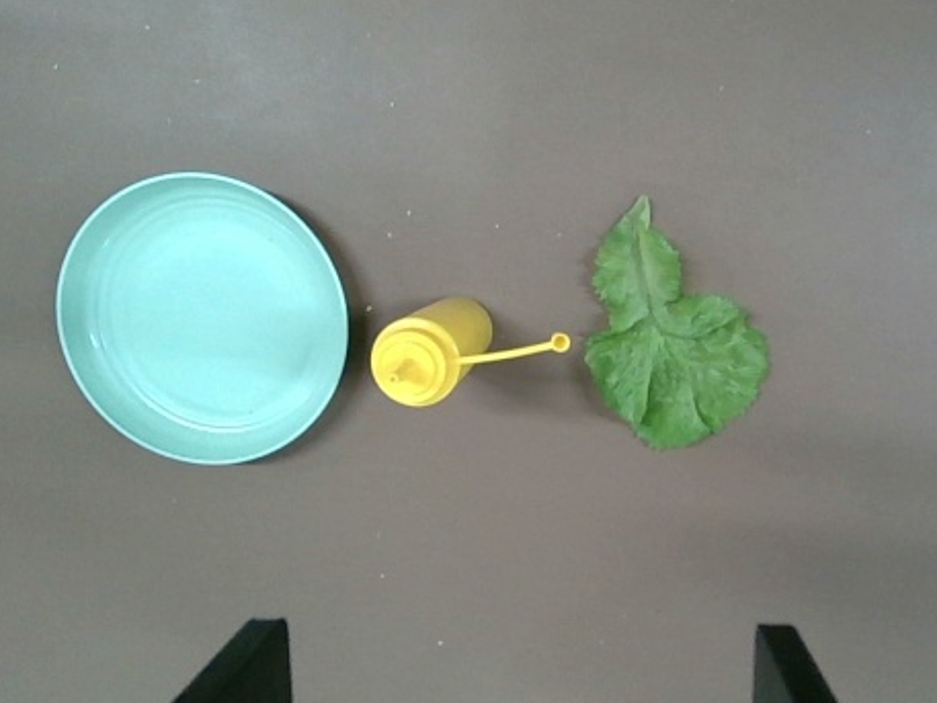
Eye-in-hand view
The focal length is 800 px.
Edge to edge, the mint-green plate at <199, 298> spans 19.5 cm.
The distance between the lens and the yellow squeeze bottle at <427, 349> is 40.3 cm.
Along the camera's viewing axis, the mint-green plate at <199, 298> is 54.8 cm out.
